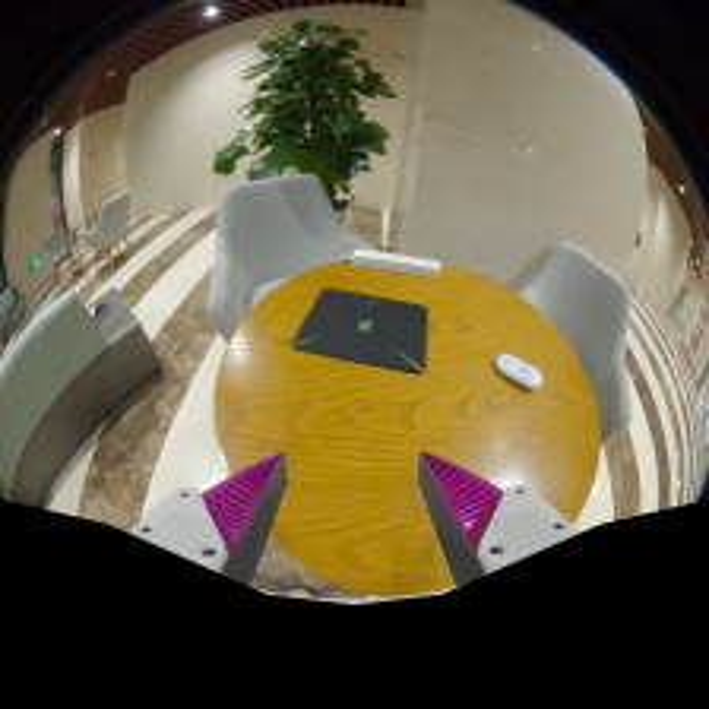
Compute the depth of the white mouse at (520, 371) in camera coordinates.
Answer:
46.2 centimetres
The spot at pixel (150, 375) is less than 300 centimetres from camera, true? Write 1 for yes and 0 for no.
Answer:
1
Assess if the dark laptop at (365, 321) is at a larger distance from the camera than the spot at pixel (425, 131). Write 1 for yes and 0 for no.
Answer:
0
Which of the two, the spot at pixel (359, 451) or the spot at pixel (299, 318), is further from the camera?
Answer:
The spot at pixel (299, 318)
